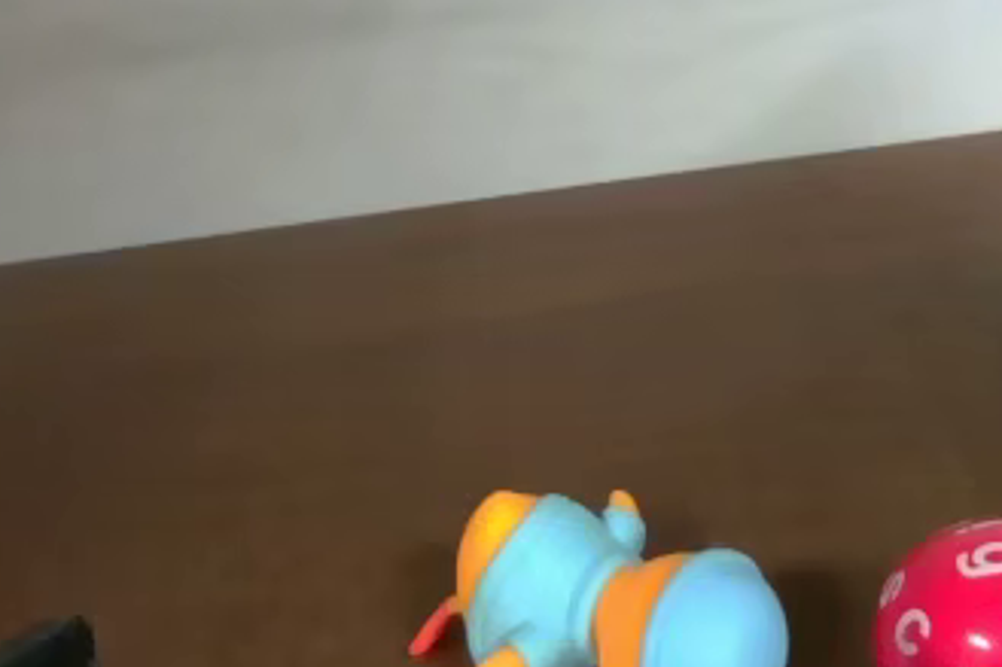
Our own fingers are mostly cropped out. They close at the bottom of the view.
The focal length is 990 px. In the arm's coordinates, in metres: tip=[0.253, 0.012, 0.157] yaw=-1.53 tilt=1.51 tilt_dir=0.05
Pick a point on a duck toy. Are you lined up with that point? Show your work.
Duck toy: at (619, 631)
Spot straight below the gripper: below the image
Gap right in the image ≈ -0.010 m
Gap up in the image ≈ 0.123 m
Image right, in the arm's axes = (cos(yaw), sin(yaw)) = (cos(-1.53), sin(-1.53)) = (0.041, -0.999)
Image up, in the arm's axes = (-sin(yaw), cos(yaw)) = (0.999, 0.041)
Move = gap right × image right + gap up × image up = -0.010 × (0.041, -0.999) + 0.123 × (0.999, 0.041) = (0.122, 0.015) m
Goal = tip + move = (0.253, 0.012) + (0.122, 0.015) = (0.375, 0.027) m
Length of the move = √(0.122² + 0.015²) = 0.123 m
Lined up (within 0.02 m)? 0.123 ≥ 0.02, so no
